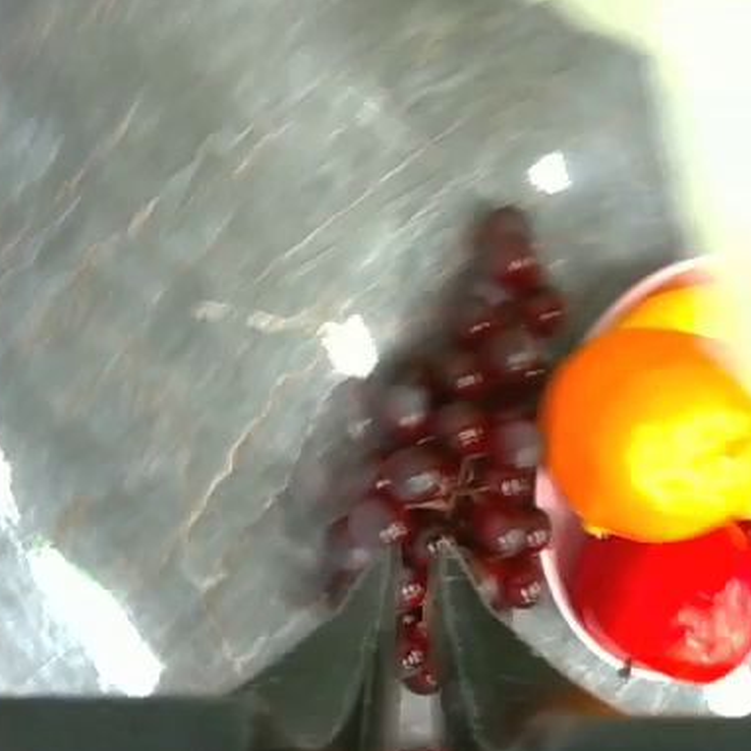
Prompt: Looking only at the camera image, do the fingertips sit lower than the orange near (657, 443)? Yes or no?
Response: yes

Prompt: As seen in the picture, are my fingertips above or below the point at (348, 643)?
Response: above

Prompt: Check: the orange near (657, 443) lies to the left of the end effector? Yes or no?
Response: no

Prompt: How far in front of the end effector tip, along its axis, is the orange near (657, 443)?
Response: approx. 8.7 cm

